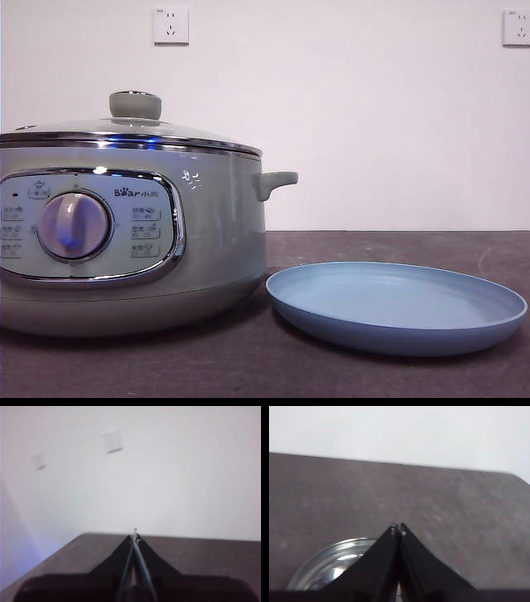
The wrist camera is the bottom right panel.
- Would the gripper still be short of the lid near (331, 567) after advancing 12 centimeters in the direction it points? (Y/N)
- Y.
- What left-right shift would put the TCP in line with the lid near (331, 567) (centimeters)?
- Left by 8.2 centimeters.
